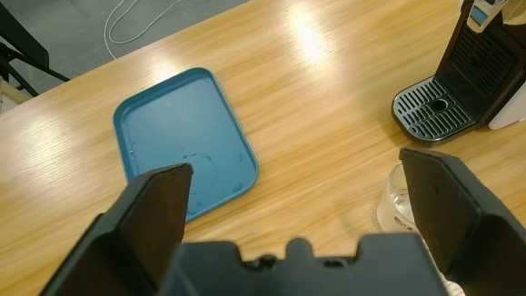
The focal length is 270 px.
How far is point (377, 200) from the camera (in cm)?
32.5
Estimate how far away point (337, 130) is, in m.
0.37
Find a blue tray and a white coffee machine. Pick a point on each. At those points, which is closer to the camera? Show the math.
Blue tray: at (180, 120), depth ~ 40.6 cm
White coffee machine: at (511, 61), depth ~ 24.3 cm
Depths: 24.3 < 40.6
Closer: white coffee machine
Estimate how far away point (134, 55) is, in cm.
47.5
